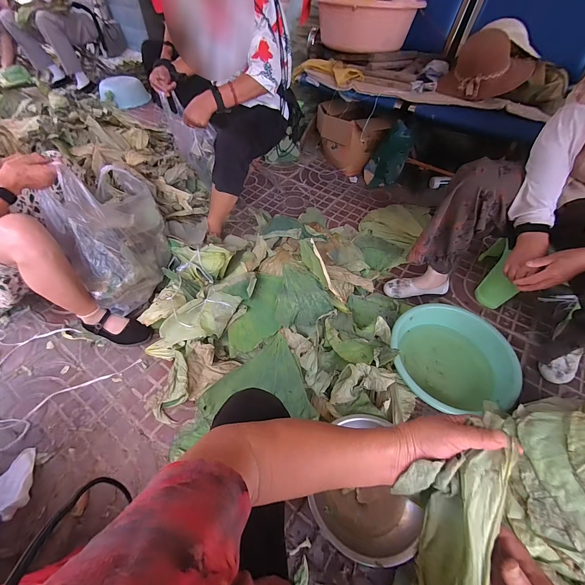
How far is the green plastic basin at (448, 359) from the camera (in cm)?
87.0
